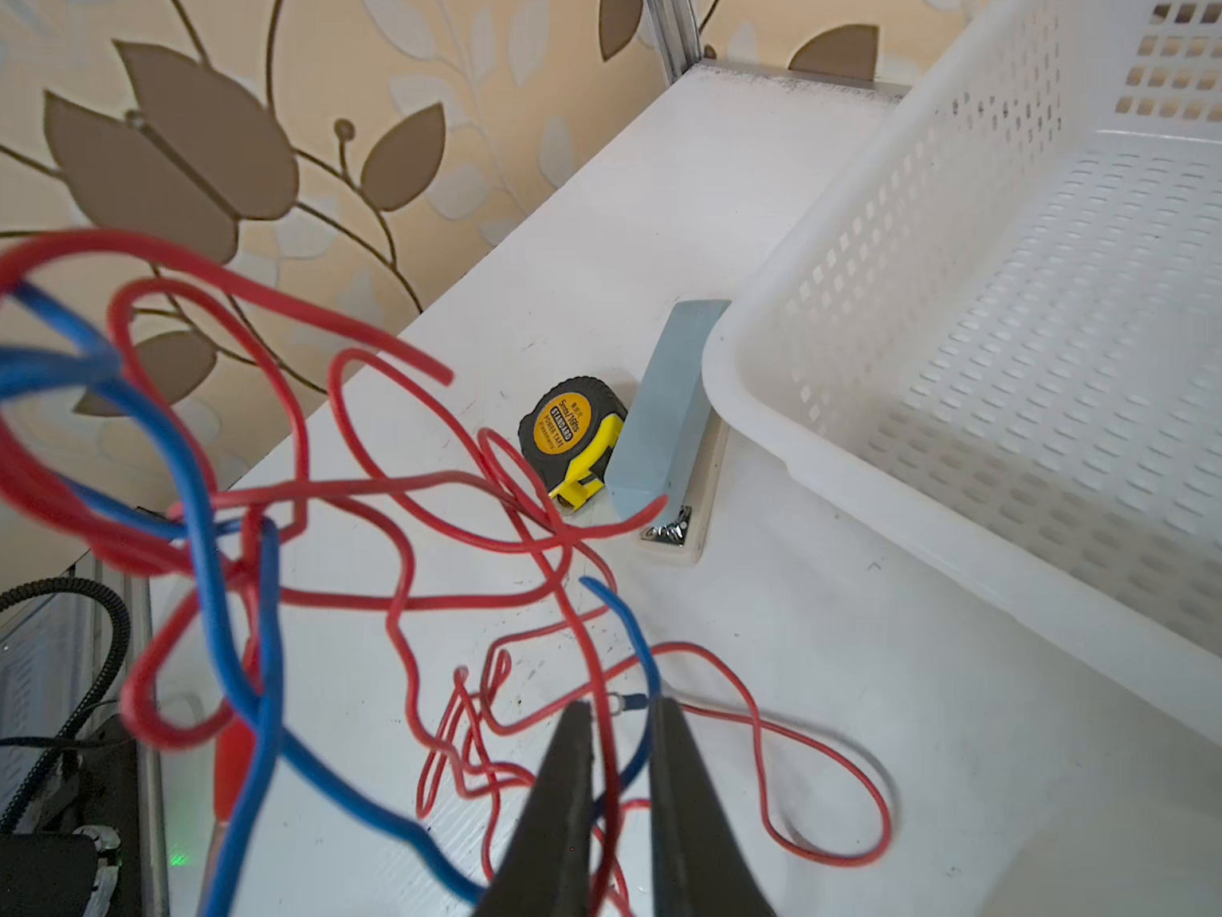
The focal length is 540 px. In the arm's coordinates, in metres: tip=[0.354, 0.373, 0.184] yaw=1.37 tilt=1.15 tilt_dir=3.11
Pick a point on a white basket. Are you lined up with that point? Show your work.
White basket: at (1039, 347)
Spot straight below the gripper: (754, 805)
Error right in the picture ~ 0.175 m
Error up in the picture ~ 0.181 m
Picture right, in the arm's axes = (cos(yaw), sin(yaw)) = (cos(1.37), sin(1.37)) = (0.199, 0.980)
Picture up, in the arm's axes = (-sin(yaw), cos(yaw)) = (-0.980, 0.199)
Move = error right * picture right + error up * picture up = 0.175 * (0.199, 0.980) + 0.181 * (-0.980, 0.199) = (-0.143, 0.208) m
New position = tip + move = (0.354, 0.373) + (-0.143, 0.208) = (0.211, 0.581) m
Distance to move = sqrt((-0.143)**2 + 0.208**2) = 0.252 m
Lined up (within 0.02 m)? 0.252 >= 0.02, so no
